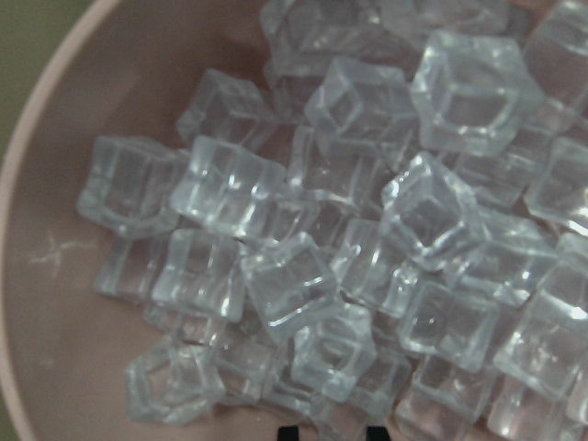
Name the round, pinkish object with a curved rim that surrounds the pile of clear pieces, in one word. Bowl
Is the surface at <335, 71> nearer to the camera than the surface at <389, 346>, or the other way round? The surface at <335, 71>.
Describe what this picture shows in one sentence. Many clear, ice-like cubes are piled inside a pinkish round container, with two dark tips just visible at the bottom edge.
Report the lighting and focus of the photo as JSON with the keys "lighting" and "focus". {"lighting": "dim", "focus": "slightly soft"}
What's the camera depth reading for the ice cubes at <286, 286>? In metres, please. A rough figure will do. 0.13 m.
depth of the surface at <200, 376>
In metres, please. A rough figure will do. 0.14 m.
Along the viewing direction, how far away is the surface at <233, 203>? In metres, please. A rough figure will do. 0.13 m.
